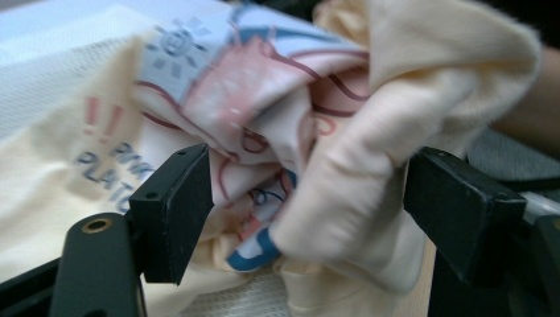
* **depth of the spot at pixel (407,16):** 3.6 inches.
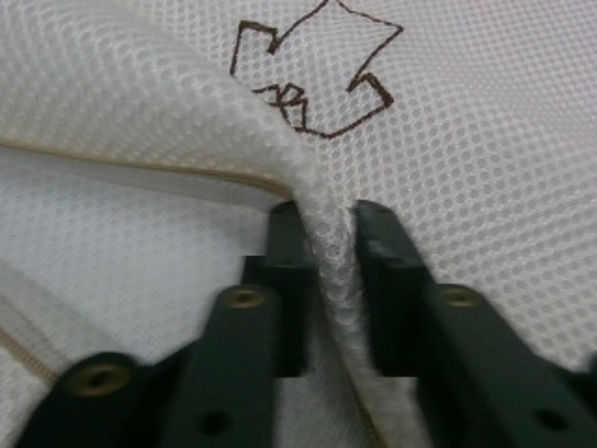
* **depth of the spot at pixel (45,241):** 4.4 inches.
